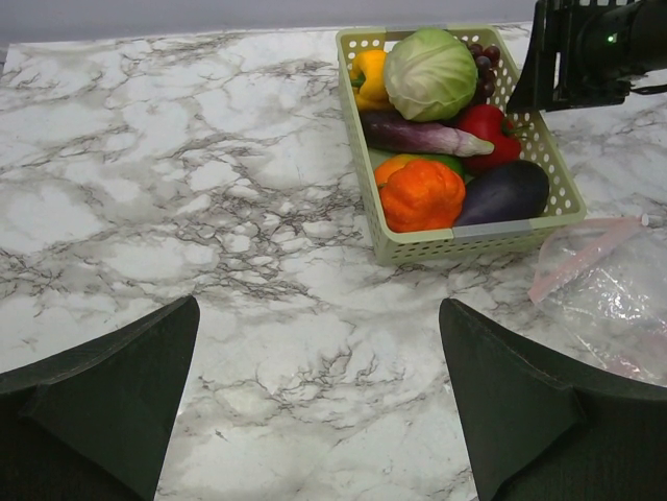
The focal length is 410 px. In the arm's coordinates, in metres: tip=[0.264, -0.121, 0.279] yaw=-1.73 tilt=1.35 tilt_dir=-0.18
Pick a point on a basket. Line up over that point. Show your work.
Basket: pixel (566, 209)
Spot straight below the gripper: (305, 404)
Gap right in the image ≈ 0.262 m
Gap up in the image ≈ 0.183 m
Image right, in the arm's axes = (cos(yaw), sin(yaw)) = (cos(-1.73), sin(-1.73)) = (-0.159, -0.987)
Image up, in the arm's axes = (-sin(yaw), cos(yaw)) = (0.987, -0.159)
Move = gap right * image right + gap up * image up = 0.262 * (-0.159, -0.987) + 0.183 * (0.987, -0.159) = (0.139, -0.288) m
Target = tip + move = (0.264, -0.121) + (0.139, -0.288) = (0.403, -0.409) m
Distance to move = sqrt(0.139^2 + (-0.288)^2) = 0.320 m
Already lined up (within 0.02 m)? 0.320 >= 0.02, so no
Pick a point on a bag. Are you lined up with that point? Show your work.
Bag: pixel (600, 276)
Spot straight below the gripper: (305, 404)
Gap right in the image ≈ 0.335 m
Gap up in the image ≈ 0.141 m
Image right, in the arm's axes = (cos(yaw), sin(yaw)) = (cos(-1.73), sin(-1.73)) = (-0.159, -0.987)
Image up, in the arm's axes = (-sin(yaw), cos(yaw)) = (0.987, -0.159)
Move = gap right * image right + gap up * image up = 0.335 * (-0.159, -0.987) + 0.141 * (0.987, -0.159) = (0.086, -0.353) m
Target = tip + move = (0.264, -0.121) + (0.086, -0.353) = (0.350, -0.474) m
Distance to move = sqrt(0.086^2 + (-0.353)^2) = 0.363 m
Lined up (within 0.02 m)? 0.363 >= 0.02, so no
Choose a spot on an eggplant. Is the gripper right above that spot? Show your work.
Eggplant: pixel (511, 192)
Spot straight below the gripper: (305, 404)
Gap right in the image ≈ 0.202 m
Gap up in the image ≈ 0.195 m
Image right, in the arm's axes = (cos(yaw), sin(yaw)) = (cos(-1.73), sin(-1.73)) = (-0.159, -0.987)
Image up, in the arm's axes = (-sin(yaw), cos(yaw)) = (0.987, -0.159)
Move = gap right * image right + gap up * image up = 0.202 * (-0.159, -0.987) + 0.195 * (0.987, -0.159) = (0.160, -0.230) m
Target = tip + move = (0.264, -0.121) + (0.160, -0.230) = (0.424, -0.351) m
Distance to move = sqrt(0.160^2 + (-0.230)^2) = 0.280 m
Lined up (within 0.02 m)? 0.280 >= 0.02, so no
